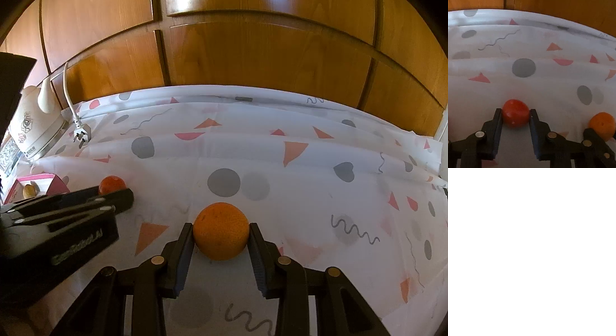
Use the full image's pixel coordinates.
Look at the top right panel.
Width of the red tomato @ (x=515, y=113) please. Report lengths in mm. -> 26
Which of the white patterned tablecloth @ (x=535, y=81) or the orange @ (x=602, y=124) is the shorter distance from the camera? -> orange
The red tomato @ (x=515, y=113) is how far from the camera in mm? -> 107
